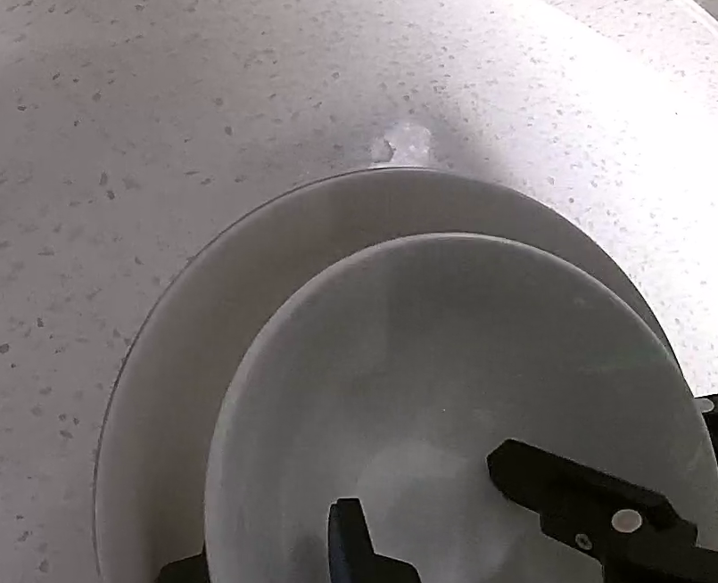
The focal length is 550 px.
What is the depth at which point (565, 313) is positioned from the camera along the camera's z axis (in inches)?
5.32

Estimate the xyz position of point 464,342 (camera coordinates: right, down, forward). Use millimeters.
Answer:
(26, 12, 135)

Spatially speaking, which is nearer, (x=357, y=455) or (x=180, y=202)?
(x=357, y=455)

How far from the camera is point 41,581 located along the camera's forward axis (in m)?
0.150

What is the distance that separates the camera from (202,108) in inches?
9.37

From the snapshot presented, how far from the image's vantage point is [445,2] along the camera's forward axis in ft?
1.105

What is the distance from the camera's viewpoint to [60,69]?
22.4cm

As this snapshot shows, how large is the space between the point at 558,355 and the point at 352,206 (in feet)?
0.219

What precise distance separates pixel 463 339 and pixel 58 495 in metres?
0.145

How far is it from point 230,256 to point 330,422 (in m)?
0.047

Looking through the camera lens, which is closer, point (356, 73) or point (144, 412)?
point (144, 412)

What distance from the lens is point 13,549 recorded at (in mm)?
150

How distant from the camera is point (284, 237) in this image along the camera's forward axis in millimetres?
139

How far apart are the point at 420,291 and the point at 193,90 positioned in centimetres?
17.4

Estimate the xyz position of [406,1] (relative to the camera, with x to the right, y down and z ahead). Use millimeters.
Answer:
(35, -189, 322)

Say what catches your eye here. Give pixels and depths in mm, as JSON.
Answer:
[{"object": "white bowl", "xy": [437, 378], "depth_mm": 137}, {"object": "larger white plate", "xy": [160, 431], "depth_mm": 115}]

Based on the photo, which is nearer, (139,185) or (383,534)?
(383,534)

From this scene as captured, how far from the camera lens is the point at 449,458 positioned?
0.465ft
